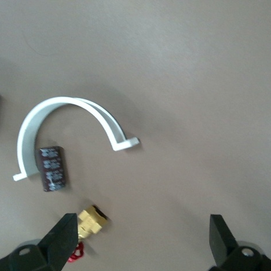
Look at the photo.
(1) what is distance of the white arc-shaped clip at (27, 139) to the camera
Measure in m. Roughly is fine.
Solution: It's roughly 0.33 metres from the lens.
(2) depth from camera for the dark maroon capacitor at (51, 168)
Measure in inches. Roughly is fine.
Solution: Roughly 12 inches from the viewpoint.
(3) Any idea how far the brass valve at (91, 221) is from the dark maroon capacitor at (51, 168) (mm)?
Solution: I get 92 millimetres.
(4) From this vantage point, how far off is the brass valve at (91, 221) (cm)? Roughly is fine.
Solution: 31 centimetres.
